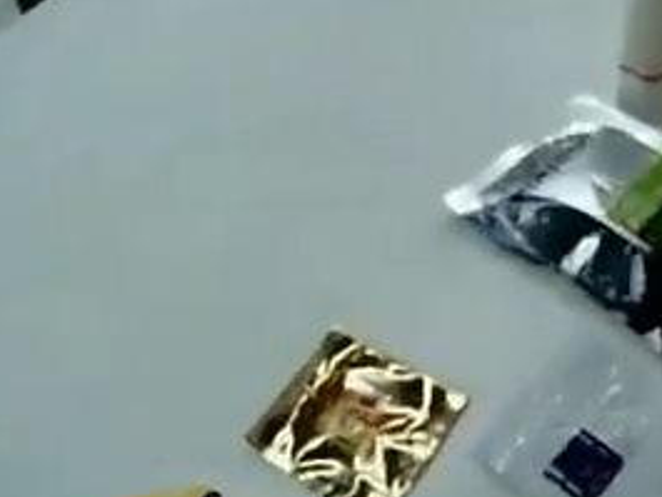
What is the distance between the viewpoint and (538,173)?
0.792 feet

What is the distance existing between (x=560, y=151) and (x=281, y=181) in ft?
0.487

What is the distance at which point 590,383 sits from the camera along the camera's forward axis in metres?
0.176

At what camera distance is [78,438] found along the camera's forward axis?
8.62 inches

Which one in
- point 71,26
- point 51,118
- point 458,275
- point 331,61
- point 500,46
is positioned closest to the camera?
point 458,275

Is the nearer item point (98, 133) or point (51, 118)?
point (98, 133)

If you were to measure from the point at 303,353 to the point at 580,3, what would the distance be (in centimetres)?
33.6

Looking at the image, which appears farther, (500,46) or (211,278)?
(500,46)

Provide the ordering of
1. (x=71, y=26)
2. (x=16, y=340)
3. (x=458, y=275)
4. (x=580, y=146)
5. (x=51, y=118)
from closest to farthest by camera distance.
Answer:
1. (x=458, y=275)
2. (x=580, y=146)
3. (x=16, y=340)
4. (x=51, y=118)
5. (x=71, y=26)

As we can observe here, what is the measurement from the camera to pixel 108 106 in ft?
1.328

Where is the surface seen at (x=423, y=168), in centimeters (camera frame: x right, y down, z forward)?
(4.7, -4.1, 26.6)

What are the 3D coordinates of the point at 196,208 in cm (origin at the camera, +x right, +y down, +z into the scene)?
(-7.7, -2.2, 29.2)

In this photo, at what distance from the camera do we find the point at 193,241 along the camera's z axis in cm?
27.6

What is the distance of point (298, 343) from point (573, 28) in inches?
11.36

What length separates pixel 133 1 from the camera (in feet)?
1.917

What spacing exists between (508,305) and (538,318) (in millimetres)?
14

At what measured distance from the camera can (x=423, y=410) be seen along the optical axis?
0.188 meters

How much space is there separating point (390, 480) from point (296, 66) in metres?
0.287

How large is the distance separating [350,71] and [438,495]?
270mm

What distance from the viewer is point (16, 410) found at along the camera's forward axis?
238 millimetres

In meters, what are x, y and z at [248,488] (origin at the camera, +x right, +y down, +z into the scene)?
(-0.035, 0.090, 0.187)

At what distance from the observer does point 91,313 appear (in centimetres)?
26.4
